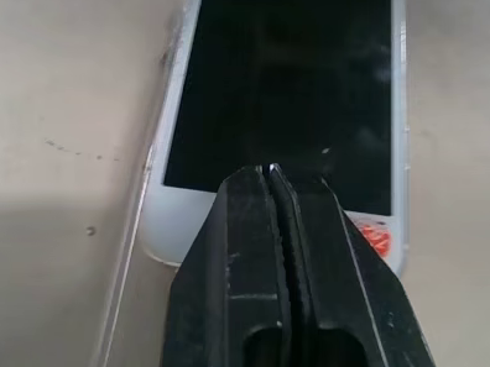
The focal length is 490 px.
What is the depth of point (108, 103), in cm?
12.2
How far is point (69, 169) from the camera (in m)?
0.115
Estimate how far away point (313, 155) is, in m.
0.105
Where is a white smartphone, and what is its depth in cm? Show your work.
Pixel: (287, 67)
Opposite edges: (171, 68), (403, 77)
Apparent size = sqrt((403 - 171)^2 + (77 - 68)^2) = 232 px
Physical size: about 5.5 cm
Distance = focal length * physical size / apparent size = 490 * 5.5 / 232 = 11.6 cm
